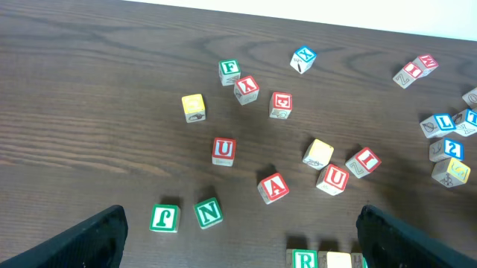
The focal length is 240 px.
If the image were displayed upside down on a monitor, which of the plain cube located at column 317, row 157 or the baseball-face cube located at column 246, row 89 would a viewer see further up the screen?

The plain cube.

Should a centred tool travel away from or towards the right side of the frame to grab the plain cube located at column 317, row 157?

Towards.

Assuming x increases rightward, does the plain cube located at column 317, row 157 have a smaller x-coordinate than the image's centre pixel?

No.

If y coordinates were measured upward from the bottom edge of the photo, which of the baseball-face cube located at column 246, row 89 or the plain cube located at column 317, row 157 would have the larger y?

The baseball-face cube.

